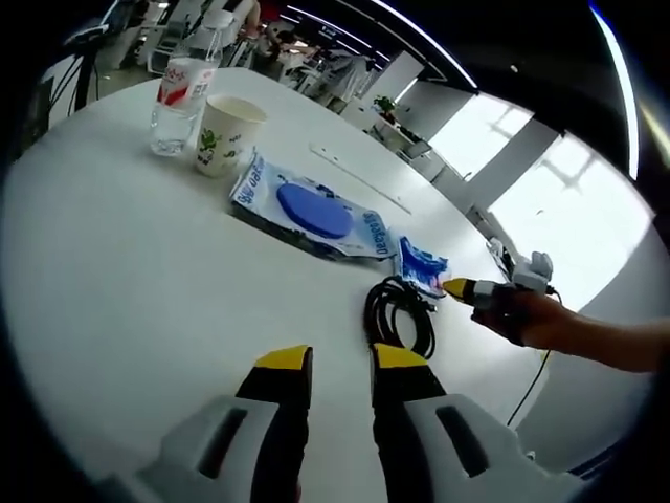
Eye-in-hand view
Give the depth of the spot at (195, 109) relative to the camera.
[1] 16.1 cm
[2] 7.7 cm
1

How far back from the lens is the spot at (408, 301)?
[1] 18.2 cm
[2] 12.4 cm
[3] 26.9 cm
3

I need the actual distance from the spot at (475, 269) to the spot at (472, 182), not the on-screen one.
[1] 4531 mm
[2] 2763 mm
2

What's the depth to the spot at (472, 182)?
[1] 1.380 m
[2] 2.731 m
2

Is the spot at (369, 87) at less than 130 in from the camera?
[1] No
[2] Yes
1

